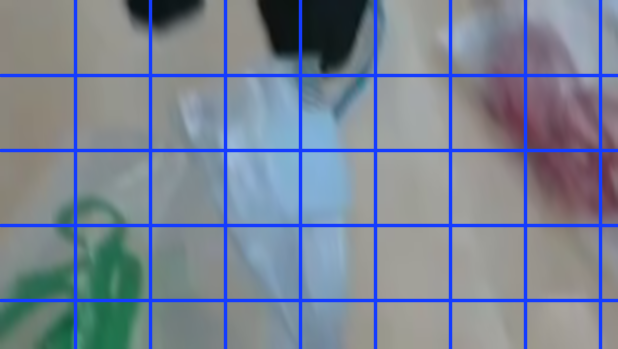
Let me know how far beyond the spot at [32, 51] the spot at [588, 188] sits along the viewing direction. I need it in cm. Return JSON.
{"estimate_cm": 8.7}
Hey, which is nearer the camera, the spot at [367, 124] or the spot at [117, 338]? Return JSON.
{"estimate": "spot at [117, 338]"}
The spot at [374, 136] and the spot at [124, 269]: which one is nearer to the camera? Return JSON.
{"estimate": "spot at [124, 269]"}
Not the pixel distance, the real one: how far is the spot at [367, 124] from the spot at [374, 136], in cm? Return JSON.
{"estimate_cm": 0.5}
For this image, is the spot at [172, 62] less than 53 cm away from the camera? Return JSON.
{"estimate": true}
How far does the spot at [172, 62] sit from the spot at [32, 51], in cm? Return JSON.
{"estimate_cm": 4.9}
